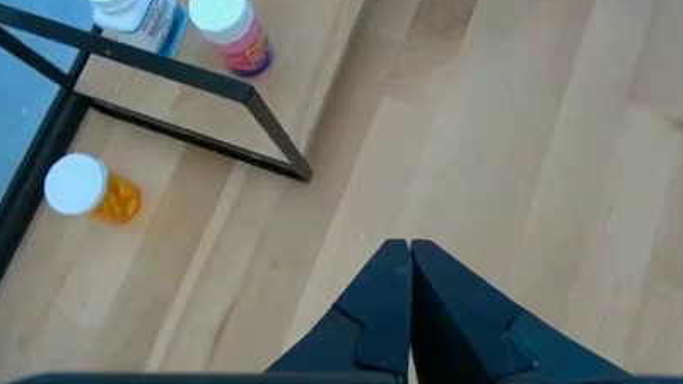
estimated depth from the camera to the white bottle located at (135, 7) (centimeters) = 37
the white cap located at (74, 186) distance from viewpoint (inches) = 16
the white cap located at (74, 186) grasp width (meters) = 0.05
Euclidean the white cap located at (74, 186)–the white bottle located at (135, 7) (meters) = 0.14
